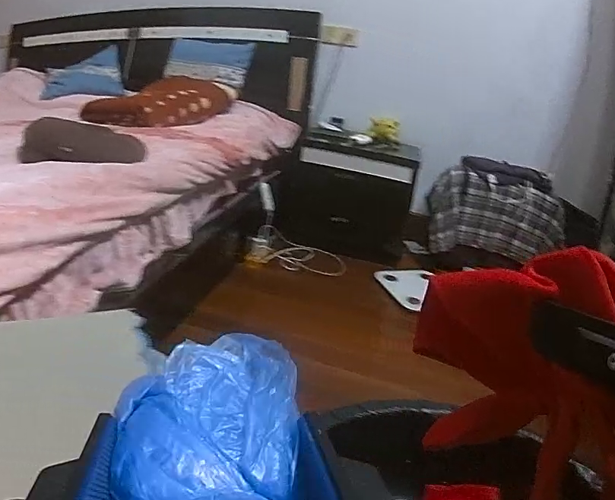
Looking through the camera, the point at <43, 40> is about 7 ft away.
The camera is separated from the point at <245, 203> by 5 ft.
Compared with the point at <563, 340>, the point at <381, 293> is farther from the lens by 5 ft.
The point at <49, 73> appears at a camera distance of 7 ft.
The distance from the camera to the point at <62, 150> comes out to 3 ft.
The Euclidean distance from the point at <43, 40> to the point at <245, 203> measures 6 ft.
